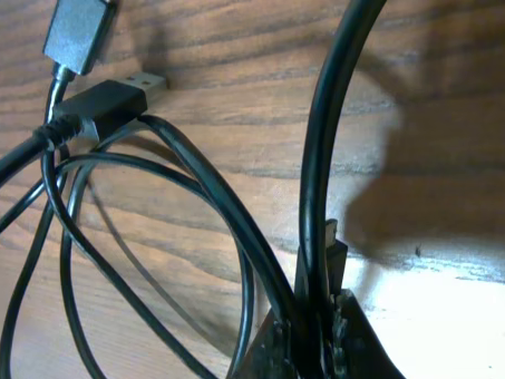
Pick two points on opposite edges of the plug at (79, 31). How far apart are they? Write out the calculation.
Physical span ≈ 1.9 cm
Edge pixels: (50, 22), (105, 40)
Apparent span = √((105 - 50)² + (40 - 22)²) = 58 px
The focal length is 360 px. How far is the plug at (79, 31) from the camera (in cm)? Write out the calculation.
Depth = focal length · physical span / apparent span = 360 · 1.9 / 58 = 11.8 cm
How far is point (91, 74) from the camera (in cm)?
13.6
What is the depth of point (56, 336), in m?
0.242
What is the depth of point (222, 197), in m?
0.087
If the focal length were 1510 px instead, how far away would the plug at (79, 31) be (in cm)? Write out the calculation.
Depth = focal length · physical span / apparent span = 1510 · 1.9 / 58 = 49.5 cm
